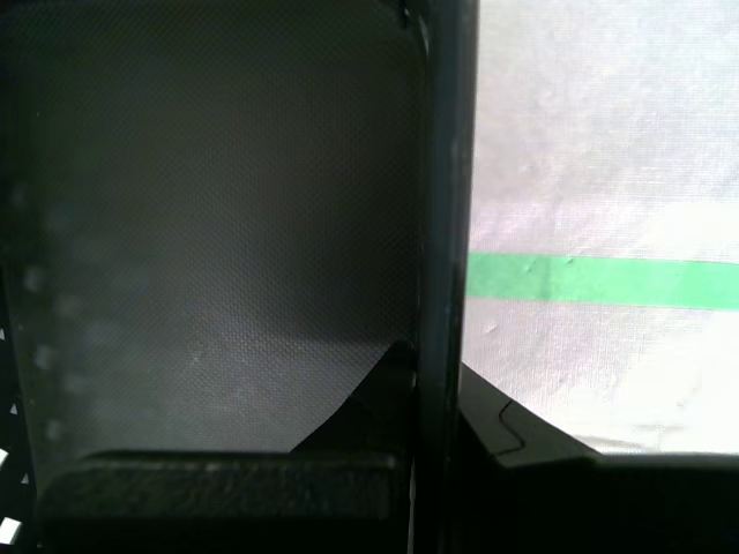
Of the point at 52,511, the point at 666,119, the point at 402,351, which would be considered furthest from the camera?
the point at 666,119

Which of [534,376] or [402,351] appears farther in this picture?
[534,376]

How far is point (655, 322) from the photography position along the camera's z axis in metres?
0.19

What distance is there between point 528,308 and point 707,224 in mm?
79

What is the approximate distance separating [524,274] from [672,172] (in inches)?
2.81

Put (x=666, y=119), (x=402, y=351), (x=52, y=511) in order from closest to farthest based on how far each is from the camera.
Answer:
(x=52, y=511) < (x=402, y=351) < (x=666, y=119)

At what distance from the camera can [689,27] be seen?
0.567 feet

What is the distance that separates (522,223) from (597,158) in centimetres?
4.0

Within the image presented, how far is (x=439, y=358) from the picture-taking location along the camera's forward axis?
76 millimetres

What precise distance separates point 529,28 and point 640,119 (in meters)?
0.06

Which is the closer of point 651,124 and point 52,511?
point 52,511

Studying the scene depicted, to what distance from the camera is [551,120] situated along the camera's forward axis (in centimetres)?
18.1

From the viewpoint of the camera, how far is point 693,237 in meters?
0.18

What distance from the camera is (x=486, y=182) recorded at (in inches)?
7.32

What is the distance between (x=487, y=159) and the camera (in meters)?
0.18

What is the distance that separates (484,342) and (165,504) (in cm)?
17.1

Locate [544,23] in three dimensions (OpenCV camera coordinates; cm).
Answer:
(6.7, -10.3, 17.7)

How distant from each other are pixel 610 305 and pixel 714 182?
0.06m

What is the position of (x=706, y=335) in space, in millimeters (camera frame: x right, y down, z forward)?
(138, 23, 185)

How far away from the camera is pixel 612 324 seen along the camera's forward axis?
188 millimetres

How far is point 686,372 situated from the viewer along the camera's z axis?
0.19m

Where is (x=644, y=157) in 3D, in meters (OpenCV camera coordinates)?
(0.109, -0.050, 0.180)

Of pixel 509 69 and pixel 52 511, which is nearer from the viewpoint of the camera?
pixel 52 511
